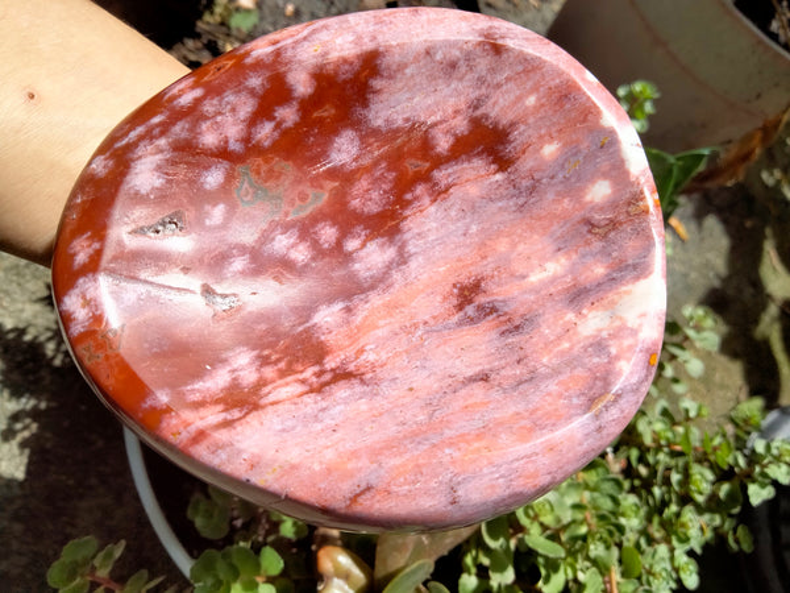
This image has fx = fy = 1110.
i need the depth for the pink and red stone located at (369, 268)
It's roughly 36.0 cm from the lens.
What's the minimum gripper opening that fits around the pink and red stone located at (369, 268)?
The pink and red stone located at (369, 268): about 19.0 cm.
